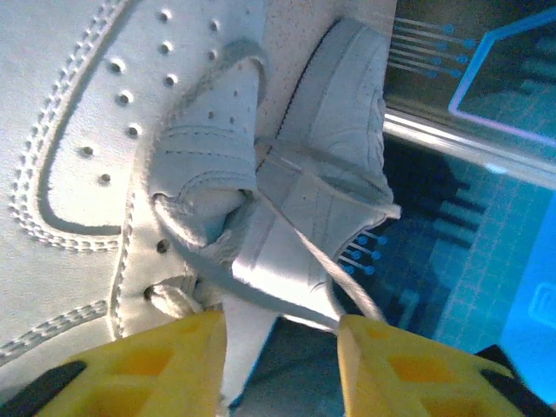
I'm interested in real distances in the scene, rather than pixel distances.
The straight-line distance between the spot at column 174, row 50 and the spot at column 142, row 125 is 2 centimetres.
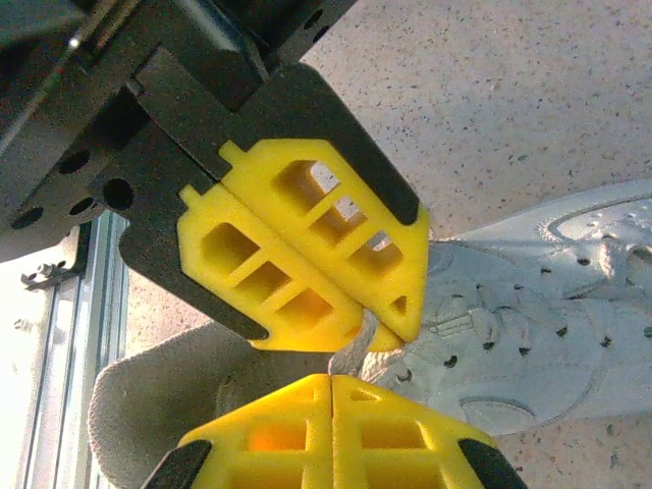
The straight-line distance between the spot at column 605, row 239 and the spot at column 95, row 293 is 35 centimetres.
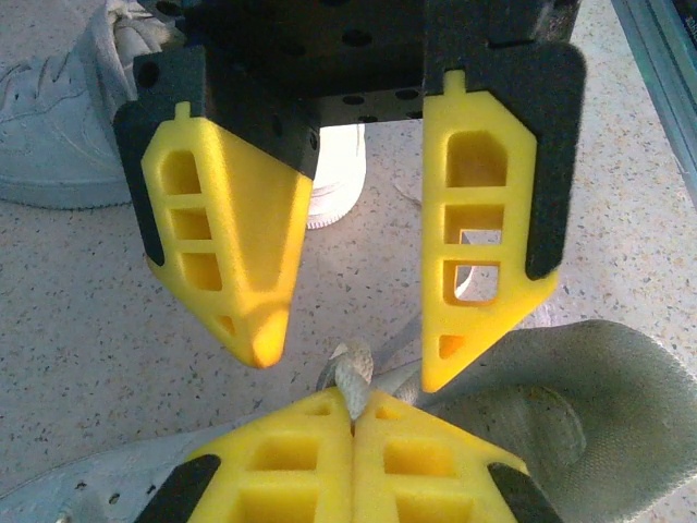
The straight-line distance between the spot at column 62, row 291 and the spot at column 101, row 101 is 12 centimetres.
